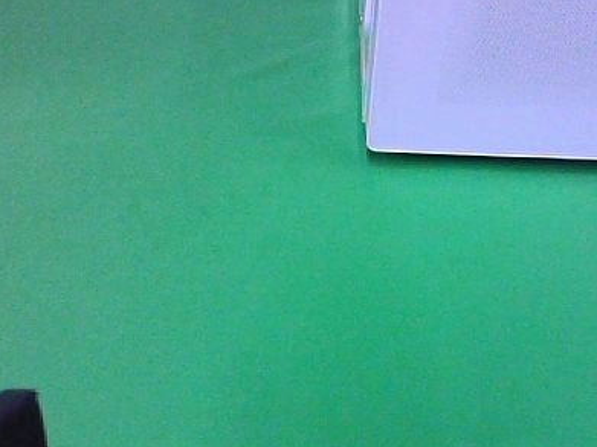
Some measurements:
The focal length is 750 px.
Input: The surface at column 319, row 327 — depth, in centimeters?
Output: Approx. 44.5 centimeters.
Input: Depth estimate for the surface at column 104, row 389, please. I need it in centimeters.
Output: Approx. 42.0 centimeters.
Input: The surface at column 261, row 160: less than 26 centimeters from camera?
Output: No.
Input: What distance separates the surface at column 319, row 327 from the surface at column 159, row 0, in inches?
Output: Approx. 15.4 inches.
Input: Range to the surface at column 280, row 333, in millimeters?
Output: Approx. 443 millimeters.
